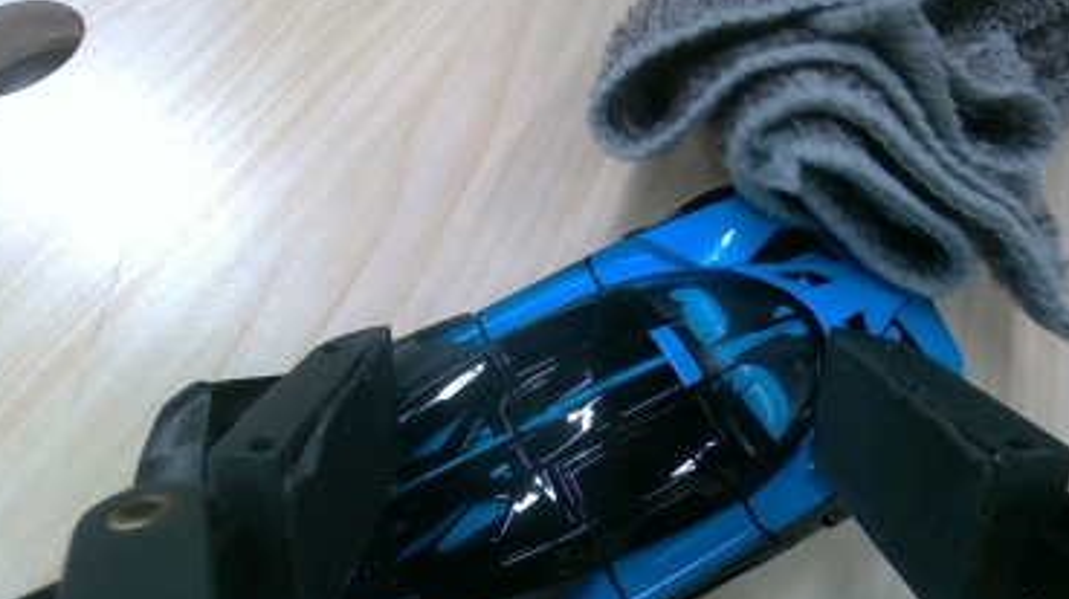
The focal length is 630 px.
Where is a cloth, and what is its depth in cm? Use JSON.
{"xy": [858, 114], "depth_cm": 10.7}
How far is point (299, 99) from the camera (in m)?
0.188
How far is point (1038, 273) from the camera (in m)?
0.117
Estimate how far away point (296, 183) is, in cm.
17.2
